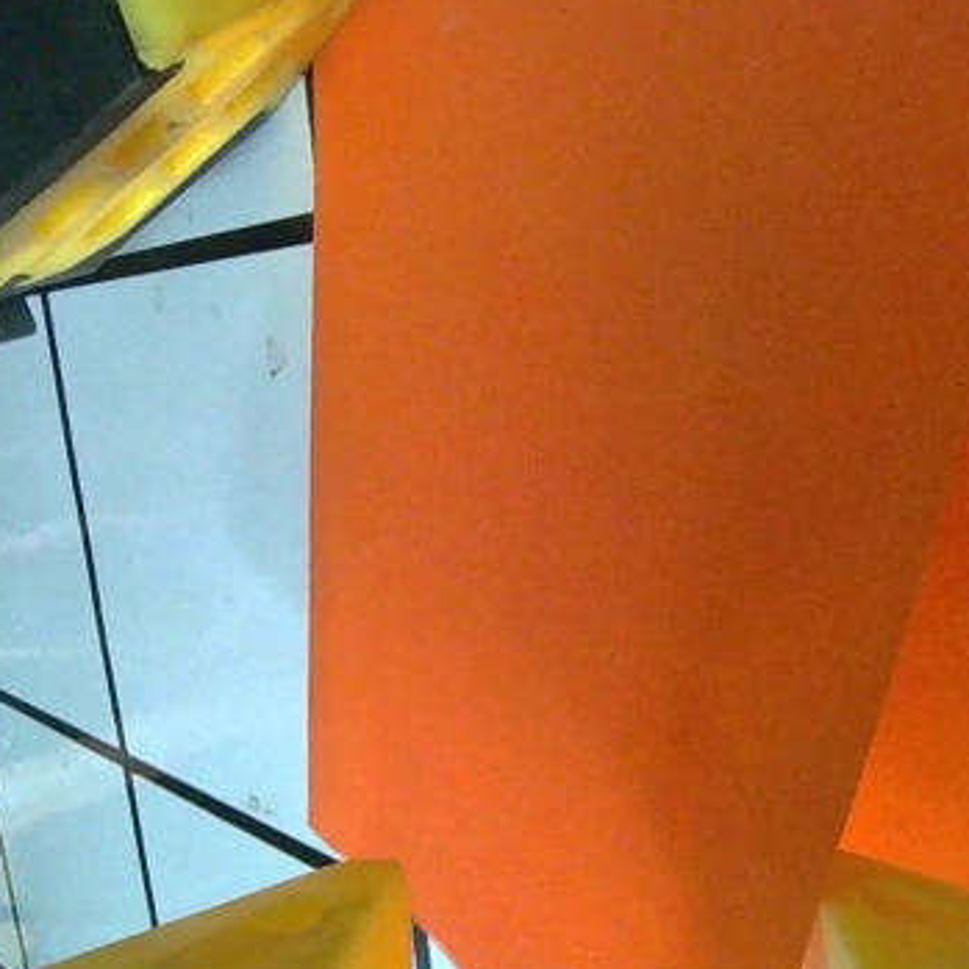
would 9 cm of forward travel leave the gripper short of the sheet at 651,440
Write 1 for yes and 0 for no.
0
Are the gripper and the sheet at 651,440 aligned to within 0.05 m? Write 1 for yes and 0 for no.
1
